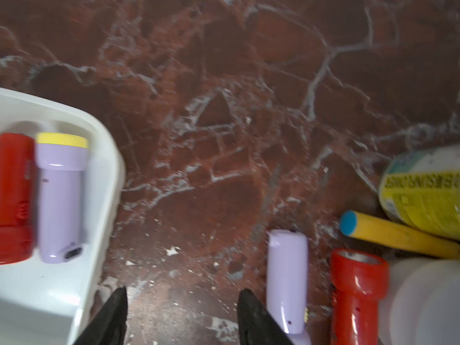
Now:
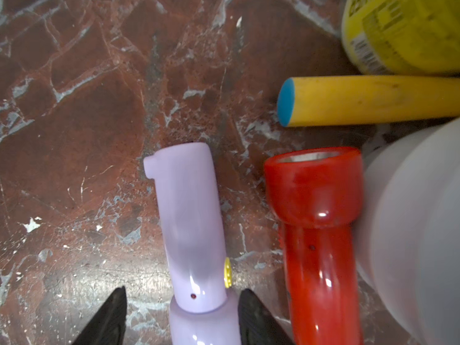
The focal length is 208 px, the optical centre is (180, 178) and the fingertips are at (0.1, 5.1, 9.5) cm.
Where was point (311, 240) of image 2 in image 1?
[357, 304]
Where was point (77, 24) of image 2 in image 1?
[236, 144]
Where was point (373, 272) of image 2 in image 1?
[390, 333]
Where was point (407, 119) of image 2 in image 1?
[410, 251]
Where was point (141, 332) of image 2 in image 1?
[225, 344]
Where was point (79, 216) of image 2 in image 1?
[205, 253]
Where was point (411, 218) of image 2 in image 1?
[415, 306]
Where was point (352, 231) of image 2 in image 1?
[377, 305]
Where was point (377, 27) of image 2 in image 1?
[401, 202]
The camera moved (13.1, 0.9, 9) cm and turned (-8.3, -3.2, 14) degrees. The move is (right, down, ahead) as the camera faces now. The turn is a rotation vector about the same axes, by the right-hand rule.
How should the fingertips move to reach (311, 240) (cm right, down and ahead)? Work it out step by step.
Same point in image 1: (357, 304)
Lens distortion: small
Corrected for the turn = (357, 304) rotated by (8.3, 3.2, -14) degrees = (388, 225)
Disparity in x = 388 - 311 = 77 px
Pixels from centre = 388 - 180 = 208 px
Depth = (focal length · move right - pixels from centre · move ahead) / disparity = (208 · 13.1 - 208 · 9) / 77 = (2724.8 - 1872) / 77 = 852.8 / 77 = 11.1 cm
Right of the camera ≈ 7.0 cm
Down from the camera ≈ 3.0 cm
Offset = (right, down, depth) - fingertips = (7.0, 3.0, 11.1) - (0.1, 5.1, 9.5) = (6.9, -2.1, 1.6) cm
Would closing now pinch that exact spot? no
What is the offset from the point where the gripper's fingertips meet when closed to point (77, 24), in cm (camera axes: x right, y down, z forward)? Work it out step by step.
Same point in image 1: (236, 144)
Lens distortion: small
Corrected for the turn = (236, 144) rotated by (8.3, 3.2, -14) degrees = (237, 97)
Disparity in x = 237 - 77 = 160 px
Pixels from centre = 237 - 180 = 57 px
Depth = (focal length · move right - pixels from centre · move ahead) / disparity = (208 · 13.1 - 57 · 9) / 160 = (2724.8 - 513) / 160 = 2211.8 / 160 = 13.8 cm
Right of the camera ≈ -6.8 cm
Down from the camera ≈ -9.6 cm
Offset = (right, down, depth) - fingertips = (-6.8, -9.6, 13.8) - (0.1, 5.1, 9.5) = (-6.9, -14.7, 4.3) cm
Would closing now pinch that exact spot? no
